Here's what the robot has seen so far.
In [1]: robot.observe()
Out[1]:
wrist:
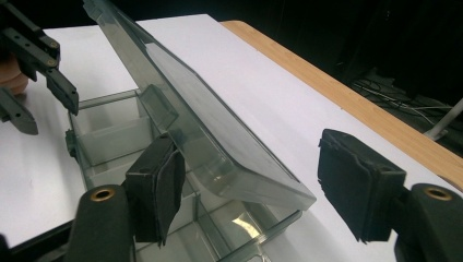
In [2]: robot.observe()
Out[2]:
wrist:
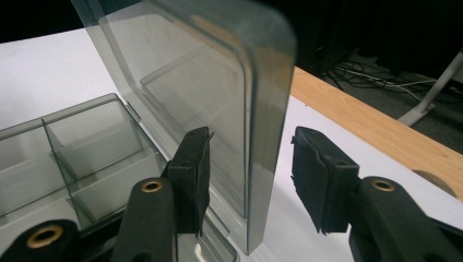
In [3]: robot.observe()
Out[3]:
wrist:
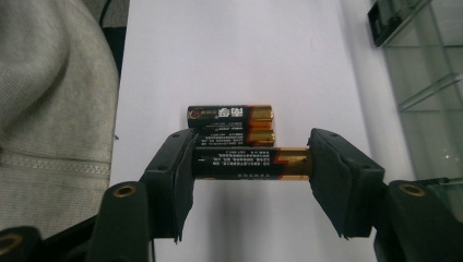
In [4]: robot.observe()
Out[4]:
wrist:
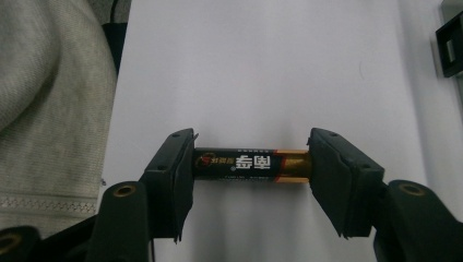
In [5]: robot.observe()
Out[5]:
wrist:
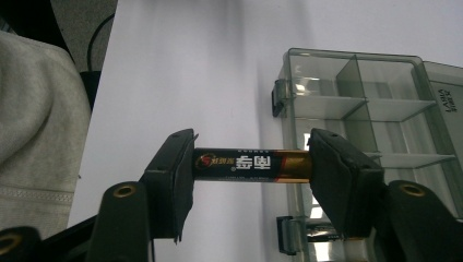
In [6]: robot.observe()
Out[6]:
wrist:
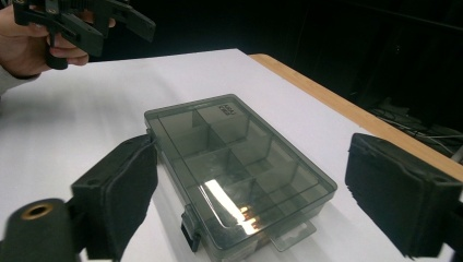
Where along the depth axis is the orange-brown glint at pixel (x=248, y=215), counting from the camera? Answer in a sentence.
In camera coordinates, the orange-brown glint at pixel (x=248, y=215) has a depth of 0.197 meters.

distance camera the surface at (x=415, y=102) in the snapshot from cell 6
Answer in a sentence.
The camera sees the surface at (x=415, y=102) in the snapshot from cell 6 at a depth of 1.736 meters.

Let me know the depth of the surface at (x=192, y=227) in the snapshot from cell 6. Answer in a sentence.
Relative to the camera, the surface at (x=192, y=227) in the snapshot from cell 6 sits at a depth of 0.192 meters.

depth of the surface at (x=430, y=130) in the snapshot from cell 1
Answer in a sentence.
The distance from the camera to the surface at (x=430, y=130) in the snapshot from cell 1 comes out to 1.337 meters.

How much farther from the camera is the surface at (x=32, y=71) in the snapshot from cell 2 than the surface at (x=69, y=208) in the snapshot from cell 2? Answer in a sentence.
The range offset of the surface at (x=32, y=71) in the snapshot from cell 2 beyond the surface at (x=69, y=208) in the snapshot from cell 2 is 0.173 meters.

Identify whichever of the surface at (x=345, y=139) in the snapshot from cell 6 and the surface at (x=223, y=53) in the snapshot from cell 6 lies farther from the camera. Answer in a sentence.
Of the surface at (x=345, y=139) in the snapshot from cell 6 and the surface at (x=223, y=53) in the snapshot from cell 6, the more remote from the camera is the surface at (x=223, y=53) in the snapshot from cell 6.

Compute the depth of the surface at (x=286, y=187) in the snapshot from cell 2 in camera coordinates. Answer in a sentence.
The surface at (x=286, y=187) in the snapshot from cell 2 has a depth from the camera of 0.217 meters.

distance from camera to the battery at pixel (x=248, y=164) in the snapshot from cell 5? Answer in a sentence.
The camera depth at the battery at pixel (x=248, y=164) in the snapshot from cell 5 is 0.089 meters.

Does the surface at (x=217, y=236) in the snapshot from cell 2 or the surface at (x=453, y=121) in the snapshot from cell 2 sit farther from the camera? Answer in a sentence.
Ranking the surface at (x=217, y=236) in the snapshot from cell 2 and the surface at (x=453, y=121) in the snapshot from cell 2 by depth, the farther comes out as the surface at (x=453, y=121) in the snapshot from cell 2.

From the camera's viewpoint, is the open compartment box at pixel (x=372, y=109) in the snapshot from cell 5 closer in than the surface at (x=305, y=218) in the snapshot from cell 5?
No.

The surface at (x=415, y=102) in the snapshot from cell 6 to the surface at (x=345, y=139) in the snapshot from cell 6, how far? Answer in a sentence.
The direct distance between the surface at (x=415, y=102) in the snapshot from cell 6 and the surface at (x=345, y=139) in the snapshot from cell 6 works out to 1.818 meters.

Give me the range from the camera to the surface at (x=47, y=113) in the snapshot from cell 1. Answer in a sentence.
In camera coordinates, the surface at (x=47, y=113) in the snapshot from cell 1 has a depth of 0.272 meters.

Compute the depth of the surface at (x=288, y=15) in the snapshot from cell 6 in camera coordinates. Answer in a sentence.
The depth of the surface at (x=288, y=15) in the snapshot from cell 6 is 1.357 meters.

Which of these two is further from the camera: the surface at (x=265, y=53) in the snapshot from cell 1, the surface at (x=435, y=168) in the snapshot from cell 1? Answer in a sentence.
Of the two, the surface at (x=265, y=53) in the snapshot from cell 1 and the surface at (x=435, y=168) in the snapshot from cell 1, the farther is the surface at (x=265, y=53) in the snapshot from cell 1.

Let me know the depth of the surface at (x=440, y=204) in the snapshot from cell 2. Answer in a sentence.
The camera sees the surface at (x=440, y=204) in the snapshot from cell 2 at a depth of 0.211 meters.

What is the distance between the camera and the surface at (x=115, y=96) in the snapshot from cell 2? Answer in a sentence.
The surface at (x=115, y=96) in the snapshot from cell 2 sits 0.230 meters from the camera.

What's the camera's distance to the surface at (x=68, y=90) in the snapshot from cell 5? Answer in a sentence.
The estimated depth of the surface at (x=68, y=90) in the snapshot from cell 5 from the camera is 0.271 meters.

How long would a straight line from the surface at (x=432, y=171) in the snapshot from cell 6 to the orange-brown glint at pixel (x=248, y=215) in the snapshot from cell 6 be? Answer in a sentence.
The estimated distance from the orange-brown glint at pixel (x=248, y=215) in the snapshot from cell 6 to the surface at (x=432, y=171) in the snapshot from cell 6 is 0.152 meters.

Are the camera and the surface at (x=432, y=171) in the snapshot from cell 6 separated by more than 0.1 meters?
No.

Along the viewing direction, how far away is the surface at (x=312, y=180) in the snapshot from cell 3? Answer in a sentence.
The distance from the camera to the surface at (x=312, y=180) in the snapshot from cell 3 comes out to 0.085 meters.

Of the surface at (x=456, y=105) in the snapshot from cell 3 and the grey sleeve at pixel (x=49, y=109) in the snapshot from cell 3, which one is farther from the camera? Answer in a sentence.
Of the grey sleeve at pixel (x=49, y=109) in the snapshot from cell 3 and the surface at (x=456, y=105) in the snapshot from cell 3, the more remote from the camera is the grey sleeve at pixel (x=49, y=109) in the snapshot from cell 3.

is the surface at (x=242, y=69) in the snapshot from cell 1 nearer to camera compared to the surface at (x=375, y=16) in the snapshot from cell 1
Yes.

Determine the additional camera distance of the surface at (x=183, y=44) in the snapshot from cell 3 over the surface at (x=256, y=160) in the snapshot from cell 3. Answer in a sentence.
Relative to the surface at (x=256, y=160) in the snapshot from cell 3, the surface at (x=183, y=44) in the snapshot from cell 3 is further back by 0.084 meters.

